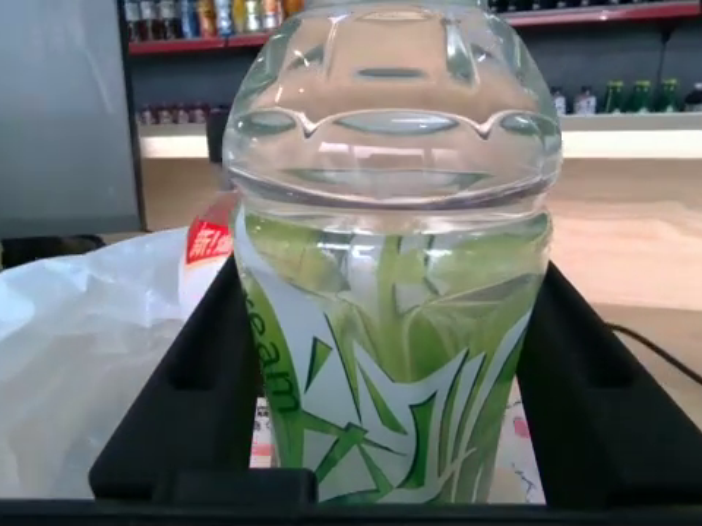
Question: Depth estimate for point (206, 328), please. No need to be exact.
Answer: The depth is 9 centimetres.

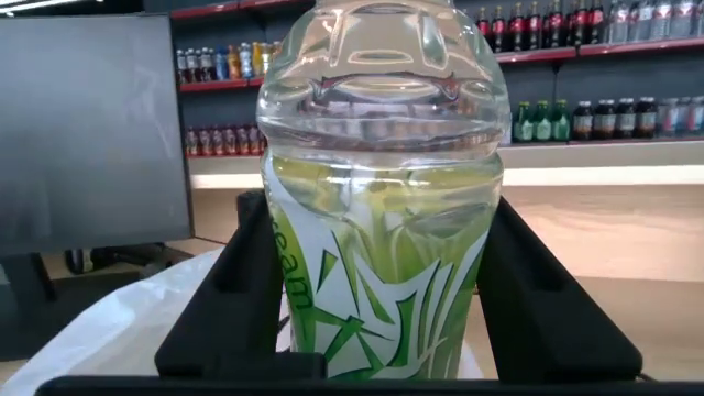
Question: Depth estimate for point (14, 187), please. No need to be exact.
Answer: The depth is 44 centimetres.

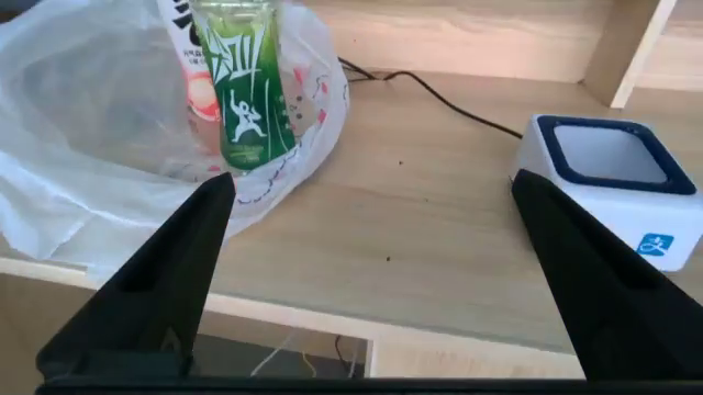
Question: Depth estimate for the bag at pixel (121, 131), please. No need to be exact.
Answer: The depth is 38 centimetres.

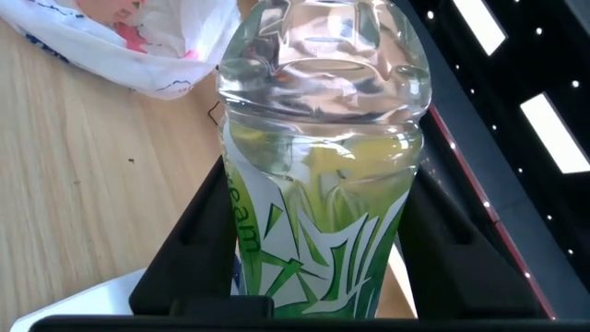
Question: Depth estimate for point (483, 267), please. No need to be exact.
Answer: The depth is 7 centimetres.

